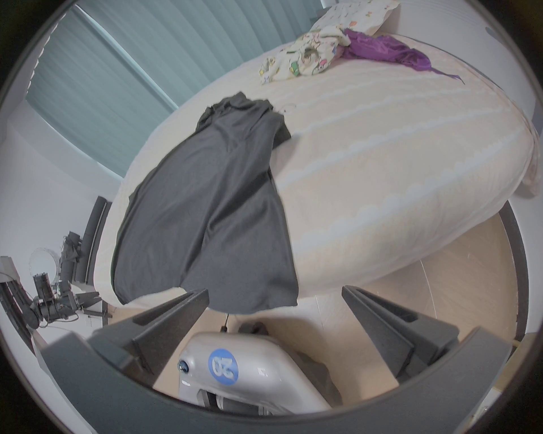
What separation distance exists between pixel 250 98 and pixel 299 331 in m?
0.76

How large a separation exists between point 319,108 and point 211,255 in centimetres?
27.8

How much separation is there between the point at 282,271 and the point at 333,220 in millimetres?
70

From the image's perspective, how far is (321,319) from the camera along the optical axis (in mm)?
436

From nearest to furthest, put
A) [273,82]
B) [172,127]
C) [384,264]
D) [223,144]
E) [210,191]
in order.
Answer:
[384,264]
[210,191]
[223,144]
[273,82]
[172,127]

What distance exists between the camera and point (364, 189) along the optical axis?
12.8cm

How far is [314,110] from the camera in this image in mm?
207

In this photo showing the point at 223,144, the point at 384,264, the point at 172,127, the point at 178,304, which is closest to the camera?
the point at 178,304

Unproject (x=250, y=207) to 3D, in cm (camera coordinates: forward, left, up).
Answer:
(16.5, 2.3, 1.1)

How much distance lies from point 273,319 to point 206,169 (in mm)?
557

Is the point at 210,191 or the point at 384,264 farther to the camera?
the point at 210,191

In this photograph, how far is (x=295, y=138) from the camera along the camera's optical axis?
0.639ft

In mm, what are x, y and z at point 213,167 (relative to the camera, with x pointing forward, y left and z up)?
(239, 100, 87)

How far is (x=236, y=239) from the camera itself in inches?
6.22

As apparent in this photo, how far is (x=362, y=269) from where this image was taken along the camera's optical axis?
0.13m

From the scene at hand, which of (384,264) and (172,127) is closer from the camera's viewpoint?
(384,264)

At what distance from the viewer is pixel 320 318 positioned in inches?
17.30

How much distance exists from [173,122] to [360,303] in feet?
3.63

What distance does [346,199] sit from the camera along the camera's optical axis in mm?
133

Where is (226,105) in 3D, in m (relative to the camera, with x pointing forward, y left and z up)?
(0.326, 0.121, 0.299)

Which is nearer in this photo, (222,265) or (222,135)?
(222,265)

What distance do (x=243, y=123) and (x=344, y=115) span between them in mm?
189

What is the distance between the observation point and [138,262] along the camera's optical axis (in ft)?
0.79
